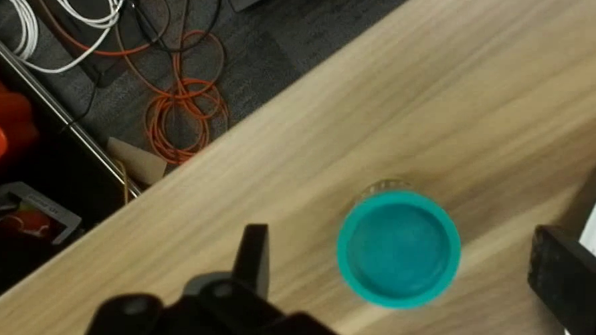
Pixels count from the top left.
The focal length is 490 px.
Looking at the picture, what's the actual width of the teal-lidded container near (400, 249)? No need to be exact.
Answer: approx. 5 cm
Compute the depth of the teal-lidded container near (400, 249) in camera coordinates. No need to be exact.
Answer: approx. 21 cm
